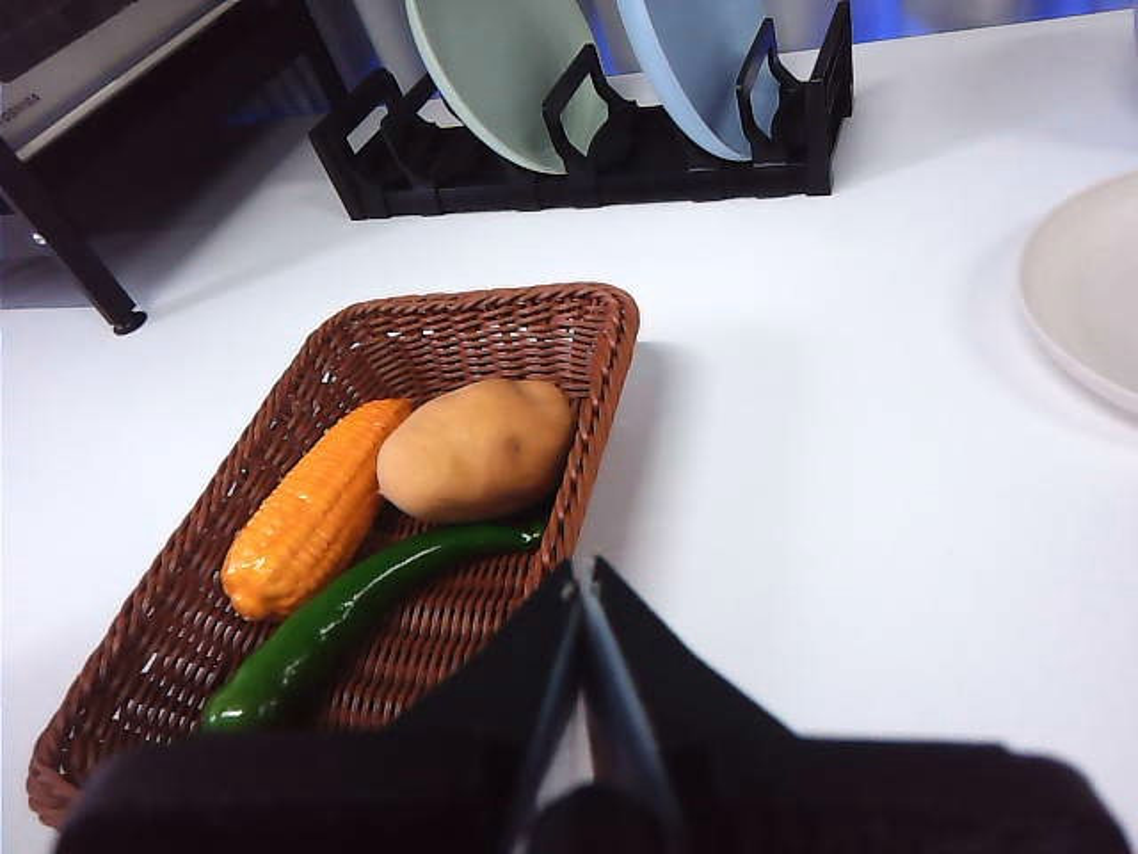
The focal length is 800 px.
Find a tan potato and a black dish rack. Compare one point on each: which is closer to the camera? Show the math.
Tan potato: at (480, 452), depth ≈ 34.5 cm
Black dish rack: at (420, 168), depth ≈ 67.1 cm
Depths: 34.5 < 67.1
Closer: tan potato
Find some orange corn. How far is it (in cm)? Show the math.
Location: (310, 525)
Edge pixels: (238, 611), (410, 410)
Span in pixels = √((410 - 238)² + (611 - 410)²) = 265 px
Actual span ≈ 12.9 cm
Distance = focal length · actual span / span in pixels = 800 · 12.9 / 265 = 38.9 cm
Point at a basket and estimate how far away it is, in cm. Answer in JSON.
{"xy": [175, 641], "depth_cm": 35.5}
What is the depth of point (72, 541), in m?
0.489
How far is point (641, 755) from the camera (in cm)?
8.2
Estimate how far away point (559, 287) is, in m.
0.425
